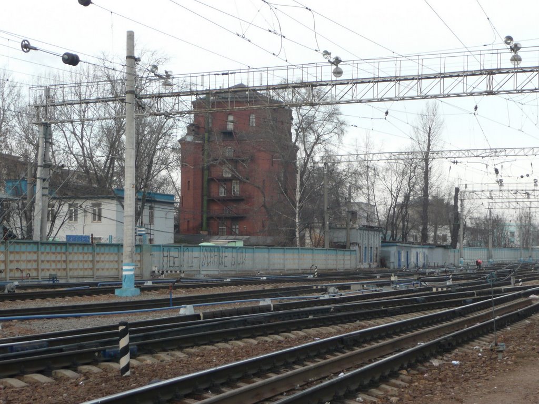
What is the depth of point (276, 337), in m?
12.27
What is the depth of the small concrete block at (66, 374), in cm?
834.4
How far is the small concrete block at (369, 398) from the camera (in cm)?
771.5
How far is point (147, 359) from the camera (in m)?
9.54
